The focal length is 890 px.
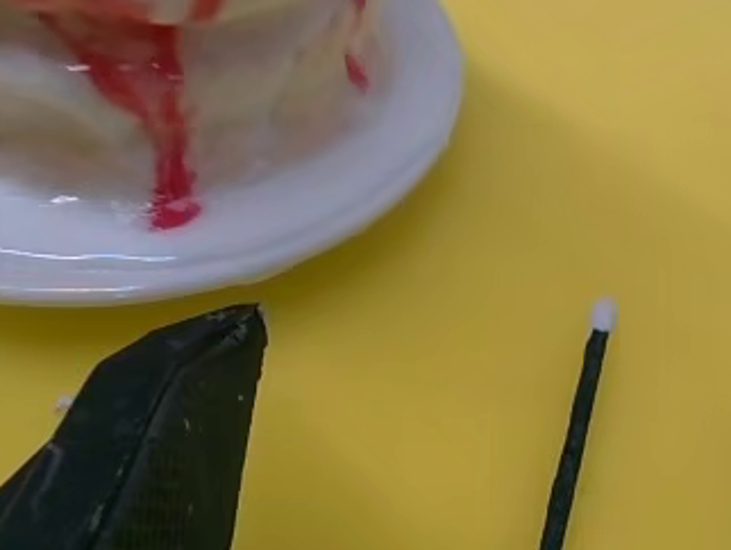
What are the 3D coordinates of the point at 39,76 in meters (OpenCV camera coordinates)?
(-0.044, -0.027, 0.124)

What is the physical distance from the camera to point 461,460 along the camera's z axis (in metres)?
0.126

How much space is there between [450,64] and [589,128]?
34 mm

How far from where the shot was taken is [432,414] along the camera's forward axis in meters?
0.131

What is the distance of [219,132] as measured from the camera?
0.135 metres

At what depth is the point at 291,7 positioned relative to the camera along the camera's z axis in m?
0.130

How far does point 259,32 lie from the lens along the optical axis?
129 mm

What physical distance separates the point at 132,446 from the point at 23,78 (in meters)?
0.073

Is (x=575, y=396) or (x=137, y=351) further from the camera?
(x=575, y=396)

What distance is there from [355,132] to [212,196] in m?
0.027

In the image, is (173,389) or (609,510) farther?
(609,510)

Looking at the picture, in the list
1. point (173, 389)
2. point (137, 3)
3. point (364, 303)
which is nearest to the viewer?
point (173, 389)

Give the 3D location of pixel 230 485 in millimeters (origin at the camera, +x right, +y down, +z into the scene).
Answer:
(-14, 22, 95)

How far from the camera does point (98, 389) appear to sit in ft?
0.257

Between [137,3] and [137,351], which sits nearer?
[137,351]

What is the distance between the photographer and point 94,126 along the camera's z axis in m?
0.128

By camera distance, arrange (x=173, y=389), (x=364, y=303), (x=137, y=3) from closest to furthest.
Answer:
1. (x=173, y=389)
2. (x=137, y=3)
3. (x=364, y=303)

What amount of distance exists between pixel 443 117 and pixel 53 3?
69 millimetres

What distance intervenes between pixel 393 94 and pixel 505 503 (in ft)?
0.239

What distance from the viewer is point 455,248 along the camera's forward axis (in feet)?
0.508

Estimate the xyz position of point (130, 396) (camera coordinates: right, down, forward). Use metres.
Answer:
(-0.019, 0.010, 0.077)

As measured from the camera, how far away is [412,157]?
0.152 metres
